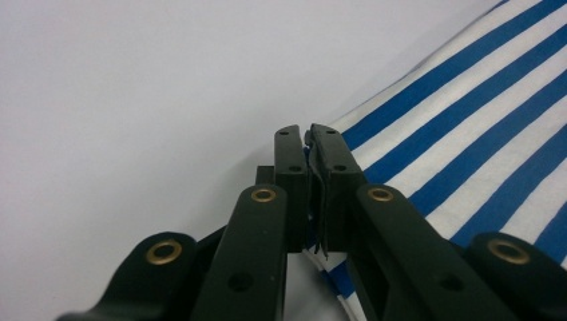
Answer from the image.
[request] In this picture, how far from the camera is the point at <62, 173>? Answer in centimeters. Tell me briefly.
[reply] Looks like 10.8 centimeters.
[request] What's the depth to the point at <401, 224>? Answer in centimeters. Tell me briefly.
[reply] 6.4 centimeters, roughly.
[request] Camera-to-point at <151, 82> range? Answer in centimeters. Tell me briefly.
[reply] Roughly 13.0 centimeters from the viewpoint.
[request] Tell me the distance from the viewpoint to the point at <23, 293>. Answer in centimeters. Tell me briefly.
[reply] 9.0 centimeters or so.
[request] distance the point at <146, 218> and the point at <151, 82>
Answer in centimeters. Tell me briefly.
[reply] 6.3 centimeters
